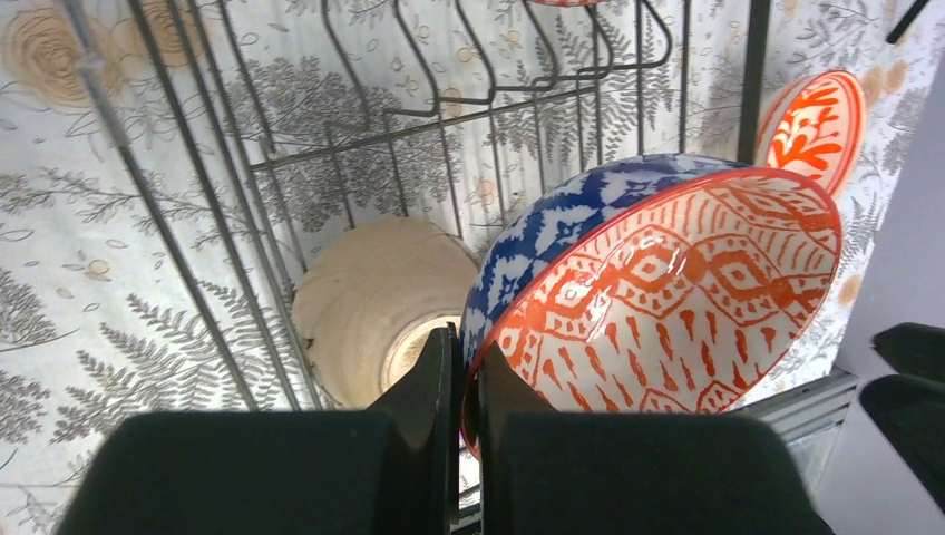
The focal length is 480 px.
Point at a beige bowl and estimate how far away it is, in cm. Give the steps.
Location: (385, 284)
Edges: (310, 363), (447, 234)
Apparent size = √((447 − 310)² + (363 − 234)²) = 188 px
Actual size ≈ 9.2 cm
Depth = focal length × actual size ÷ apparent size = 480 × 9.2 ÷ 188 = 23.5 cm
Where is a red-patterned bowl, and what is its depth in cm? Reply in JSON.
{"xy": [811, 130], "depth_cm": 39.1}
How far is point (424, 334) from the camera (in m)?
0.222
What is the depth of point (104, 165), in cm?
21.9
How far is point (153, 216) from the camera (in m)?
0.234
